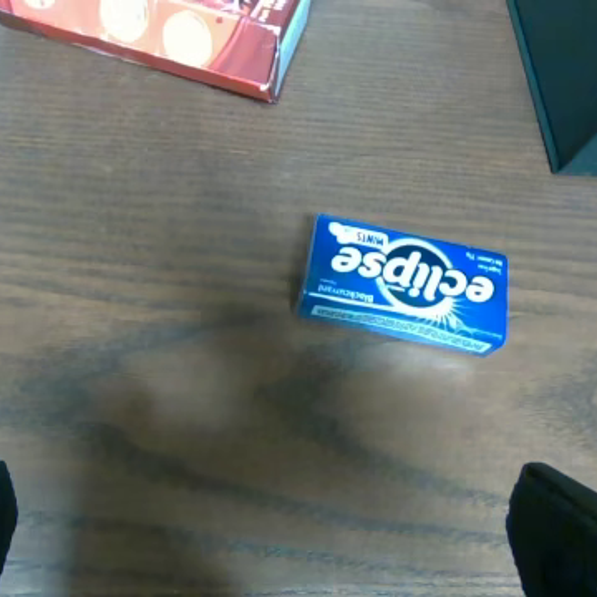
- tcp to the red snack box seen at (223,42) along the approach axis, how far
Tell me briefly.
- That'd be 18.1 centimetres.
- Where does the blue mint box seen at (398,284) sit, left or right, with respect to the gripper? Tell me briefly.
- Easy: right.
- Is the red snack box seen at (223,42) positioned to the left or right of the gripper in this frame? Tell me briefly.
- Left!
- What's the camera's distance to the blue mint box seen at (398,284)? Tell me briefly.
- 19.8 centimetres, roughly.
